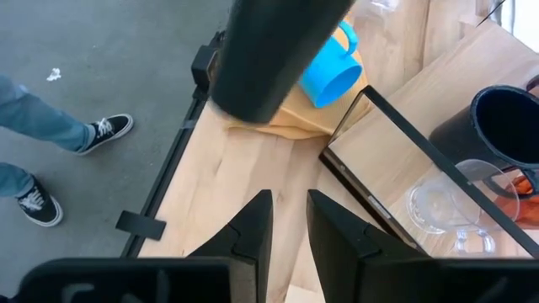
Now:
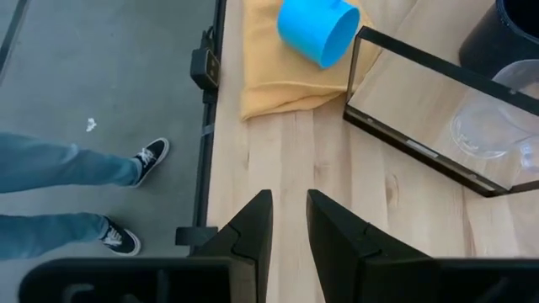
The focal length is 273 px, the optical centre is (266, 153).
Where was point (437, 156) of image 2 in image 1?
[389, 217]
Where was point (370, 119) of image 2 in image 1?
[342, 167]
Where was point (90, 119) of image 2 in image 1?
[55, 70]
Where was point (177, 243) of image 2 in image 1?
[117, 227]
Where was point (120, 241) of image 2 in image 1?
[39, 207]
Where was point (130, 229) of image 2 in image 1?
[55, 196]
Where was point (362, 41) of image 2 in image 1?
[362, 97]
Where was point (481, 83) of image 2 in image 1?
[449, 168]
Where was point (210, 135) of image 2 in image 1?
[189, 130]
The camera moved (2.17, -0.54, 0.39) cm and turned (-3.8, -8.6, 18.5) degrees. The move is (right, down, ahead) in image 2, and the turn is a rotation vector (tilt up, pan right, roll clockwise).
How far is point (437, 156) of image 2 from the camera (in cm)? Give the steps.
Same point in image 1: (389, 217)
Lens distortion: small
Without the rotation = (389, 217) rotated by (3.8, 8.6, -18.5) degrees = (453, 151)
Shift in x = 453 − 437 = 16 px
Pixels from centre = 453 − 266 = 187 px
Depth = (focal length × move right − pixels from centre × move ahead) ÷ shift = (273 × 2.17 − 187 × 0.39) ÷ 16 = (592.41 − 72.93) ÷ 16 = 519.48 ÷ 16 = 32.5 cm
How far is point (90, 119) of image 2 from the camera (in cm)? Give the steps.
Same point in image 1: (55, 70)
Lens distortion: small
Without the rotation = (55, 70) rotated by (3.8, 8.6, -18.5) degrees = (95, 119)
Shift in x = 95 − 90 = 5 px, too small to triangulate
Estimated depth ≈ 149.3 cm
